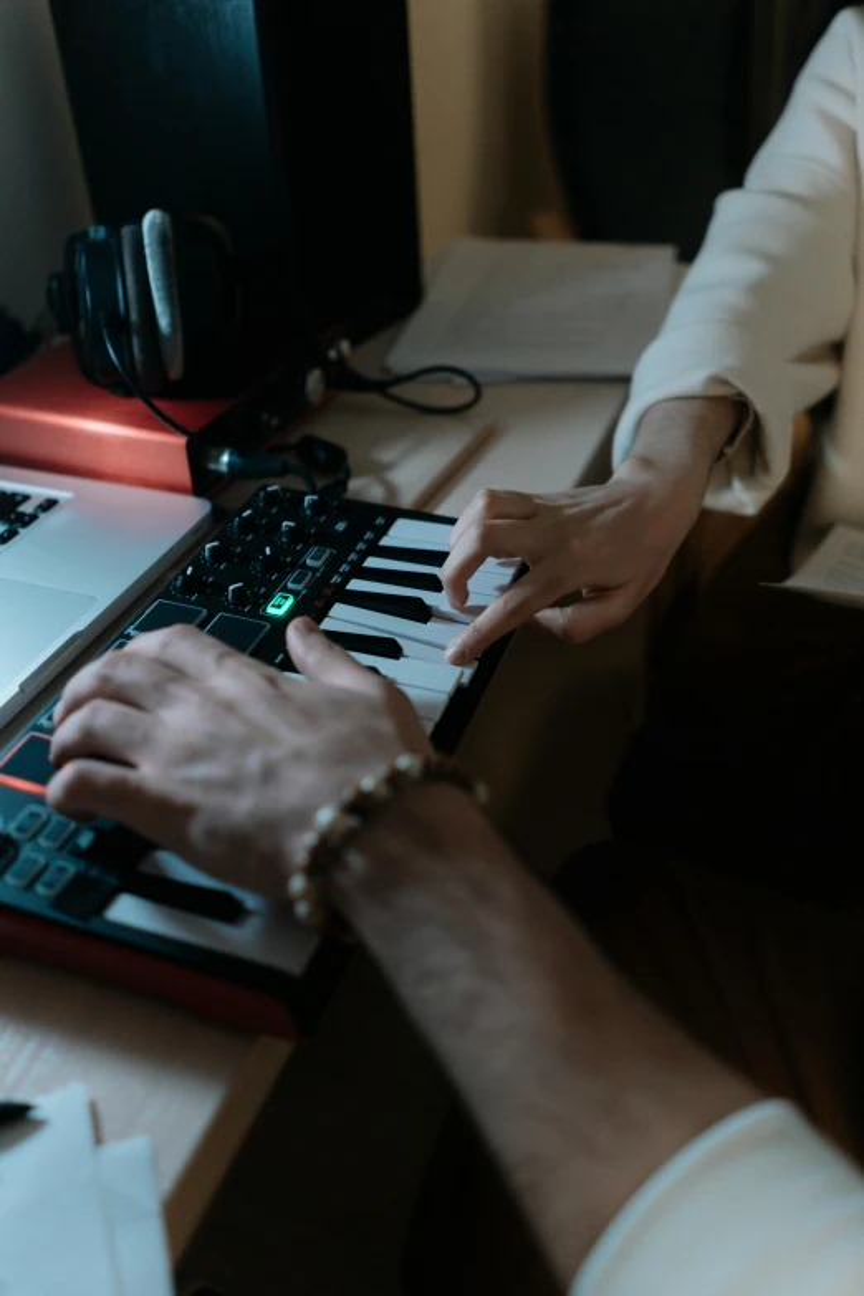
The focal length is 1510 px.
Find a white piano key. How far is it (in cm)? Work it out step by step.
Location: (406, 648)
Edge pixels: (323, 621), (472, 672)
Apparent size = √((472 − 323)² + (672 − 621)²) = 157 px
Real size ≈ 7.9 cm
Depth = focal length × real size / apparent size = 1510 × 7.9 / 157 = 76.0 cm
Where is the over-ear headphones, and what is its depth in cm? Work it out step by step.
Location: (153, 305)
Edge pixels: (65, 254), (237, 356)
Apparent size = √((237 − 65)² + (356 − 254)²) = 200 px
Real size ≈ 11.9 cm
Depth = focal length × real size / apparent size = 1510 × 11.9 / 200 = 89.8 cm
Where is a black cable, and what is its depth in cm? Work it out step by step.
Location: (404, 379)
Edge pixels: (333, 379), (482, 394)
Apparent size = √((482 − 333)² + (394 − 379)²) = 150 px
Real size ≈ 10.2 cm
Depth = focal length × real size / apparent size = 1510 × 10.2 / 150 = 102.7 cm
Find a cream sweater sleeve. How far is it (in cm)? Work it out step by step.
Location: (773, 280)
Edge pixels: (709, 504), (858, 7)
Apparent size = √((858 − 709)² + (504 − 7)²) = 519 px
Real size ≈ 33.2 cm
Depth = focal length × real size / apparent size = 1510 × 33.2 / 519 = 96.6 cm
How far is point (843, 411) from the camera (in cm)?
99.4
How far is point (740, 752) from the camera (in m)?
0.93
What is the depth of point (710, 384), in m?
0.90
